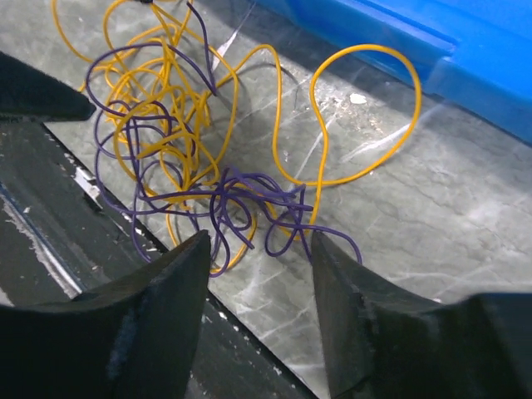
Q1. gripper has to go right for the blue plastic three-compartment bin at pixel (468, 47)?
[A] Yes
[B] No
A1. A

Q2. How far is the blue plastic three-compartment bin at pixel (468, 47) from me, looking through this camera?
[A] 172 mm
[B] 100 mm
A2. B

